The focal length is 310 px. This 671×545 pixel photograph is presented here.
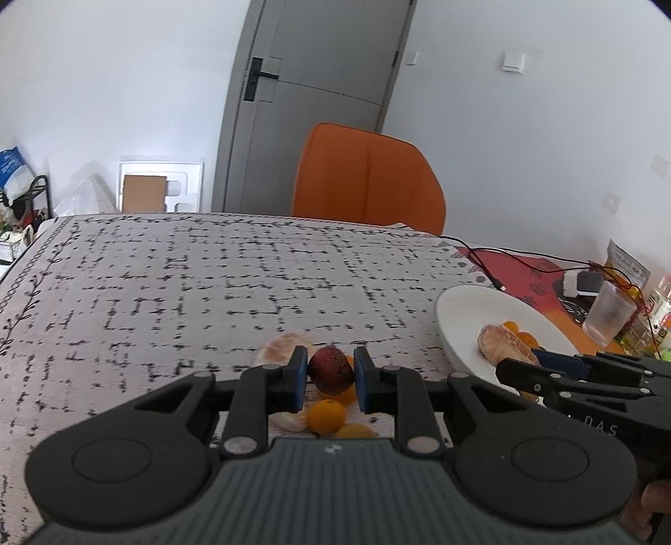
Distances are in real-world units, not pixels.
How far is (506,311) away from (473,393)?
0.323 m

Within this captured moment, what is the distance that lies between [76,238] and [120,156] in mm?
1349

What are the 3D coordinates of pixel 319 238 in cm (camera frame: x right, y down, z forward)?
(-1.9, -6.1, 45.8)

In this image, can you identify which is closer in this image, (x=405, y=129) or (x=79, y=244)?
(x=79, y=244)

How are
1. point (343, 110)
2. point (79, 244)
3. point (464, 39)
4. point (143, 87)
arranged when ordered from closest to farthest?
1. point (79, 244)
2. point (464, 39)
3. point (143, 87)
4. point (343, 110)

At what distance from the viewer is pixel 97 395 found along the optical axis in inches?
6.26

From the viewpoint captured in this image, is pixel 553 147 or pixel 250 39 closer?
pixel 553 147

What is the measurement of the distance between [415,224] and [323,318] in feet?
2.128

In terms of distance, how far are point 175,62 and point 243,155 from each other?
64.4cm

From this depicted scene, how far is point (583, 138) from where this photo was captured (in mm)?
637

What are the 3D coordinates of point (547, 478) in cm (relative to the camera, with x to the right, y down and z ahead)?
(4.2, 3.9, 4.1)

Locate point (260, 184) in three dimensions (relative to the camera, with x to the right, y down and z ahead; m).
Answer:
(-0.394, -0.521, 1.619)

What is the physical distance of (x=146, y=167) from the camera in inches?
51.95

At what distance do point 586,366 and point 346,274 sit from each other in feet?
0.928

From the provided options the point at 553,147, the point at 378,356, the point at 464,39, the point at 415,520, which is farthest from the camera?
the point at 464,39

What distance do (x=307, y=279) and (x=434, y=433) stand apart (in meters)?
0.296

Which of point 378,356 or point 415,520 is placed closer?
point 415,520

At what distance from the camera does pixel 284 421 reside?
18.5 cm

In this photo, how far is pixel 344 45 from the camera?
1323 mm

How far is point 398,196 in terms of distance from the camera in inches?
33.63

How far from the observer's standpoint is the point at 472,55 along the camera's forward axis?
98.7cm

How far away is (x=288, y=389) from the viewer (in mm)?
98

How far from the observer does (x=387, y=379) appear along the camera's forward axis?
0.103 meters
